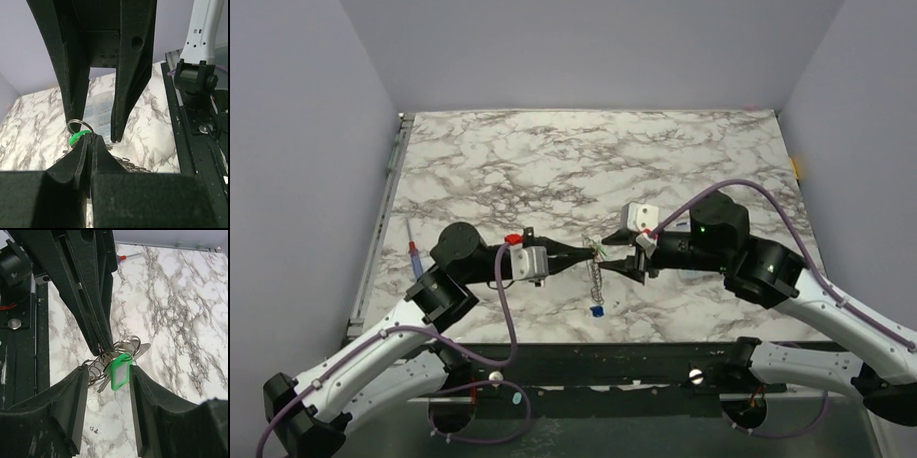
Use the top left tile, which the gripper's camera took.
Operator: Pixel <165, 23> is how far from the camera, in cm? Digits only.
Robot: 68.5
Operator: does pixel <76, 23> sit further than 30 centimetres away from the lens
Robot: nope
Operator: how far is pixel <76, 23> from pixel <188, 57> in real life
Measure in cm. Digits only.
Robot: 35.4
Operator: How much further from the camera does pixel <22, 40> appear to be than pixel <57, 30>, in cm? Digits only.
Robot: 61.4
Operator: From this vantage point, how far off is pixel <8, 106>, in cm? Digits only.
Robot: 87.2
